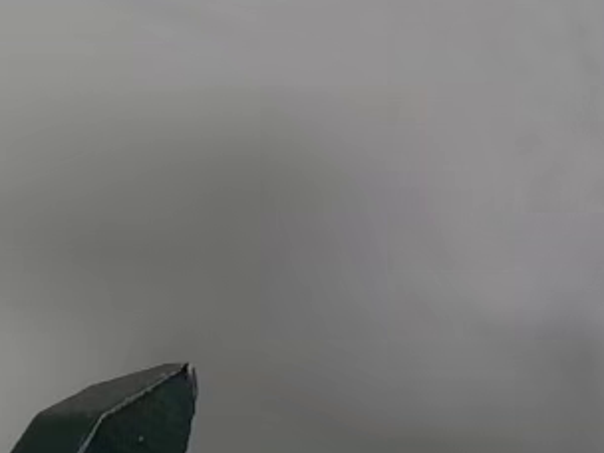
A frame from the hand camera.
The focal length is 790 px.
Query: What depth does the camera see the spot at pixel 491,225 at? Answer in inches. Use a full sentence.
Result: The distance from the camera to the spot at pixel 491,225 is 5.8 inches.
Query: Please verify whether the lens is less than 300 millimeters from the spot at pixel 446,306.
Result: Yep
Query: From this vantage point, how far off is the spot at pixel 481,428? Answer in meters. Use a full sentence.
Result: Seen from the camera, the spot at pixel 481,428 lies at a depth of 0.125 meters.
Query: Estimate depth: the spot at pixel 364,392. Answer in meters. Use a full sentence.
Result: The depth of the spot at pixel 364,392 is 0.129 meters.
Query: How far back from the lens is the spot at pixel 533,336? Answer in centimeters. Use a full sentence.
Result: The distance from the camera to the spot at pixel 533,336 is 13.5 centimeters.
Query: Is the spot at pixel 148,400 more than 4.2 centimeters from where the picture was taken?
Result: Yep
